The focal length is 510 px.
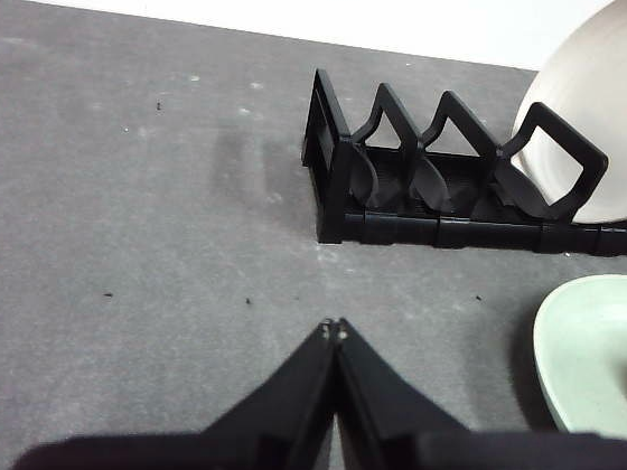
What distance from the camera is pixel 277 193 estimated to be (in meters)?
0.38

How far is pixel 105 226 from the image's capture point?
0.32m

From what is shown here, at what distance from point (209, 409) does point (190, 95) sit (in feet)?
1.13

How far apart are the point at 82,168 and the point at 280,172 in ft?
0.46

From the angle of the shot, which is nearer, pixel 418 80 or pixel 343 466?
pixel 343 466

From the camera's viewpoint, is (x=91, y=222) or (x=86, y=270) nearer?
(x=86, y=270)

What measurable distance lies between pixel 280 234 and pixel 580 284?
193 millimetres

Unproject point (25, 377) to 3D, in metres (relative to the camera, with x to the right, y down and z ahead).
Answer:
(-0.127, 0.063, 0.231)

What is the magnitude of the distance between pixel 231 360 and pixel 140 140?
0.752ft

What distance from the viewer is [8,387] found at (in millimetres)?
226

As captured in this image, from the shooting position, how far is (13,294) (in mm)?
266

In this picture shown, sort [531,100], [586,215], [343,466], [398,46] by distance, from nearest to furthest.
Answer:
[343,466] < [586,215] < [531,100] < [398,46]

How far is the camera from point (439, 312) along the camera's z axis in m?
0.31

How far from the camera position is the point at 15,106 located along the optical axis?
42.0cm

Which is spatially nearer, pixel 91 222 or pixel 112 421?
pixel 112 421

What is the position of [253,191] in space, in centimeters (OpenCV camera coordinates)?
(-4.4, -3.2, 37.7)

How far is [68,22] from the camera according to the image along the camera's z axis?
59.5 cm

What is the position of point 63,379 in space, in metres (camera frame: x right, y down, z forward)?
(-0.111, 0.065, 0.232)

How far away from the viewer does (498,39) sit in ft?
2.44

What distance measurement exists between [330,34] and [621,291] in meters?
0.53

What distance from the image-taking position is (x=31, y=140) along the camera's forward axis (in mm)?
385

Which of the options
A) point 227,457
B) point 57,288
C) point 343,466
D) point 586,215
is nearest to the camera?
point 227,457
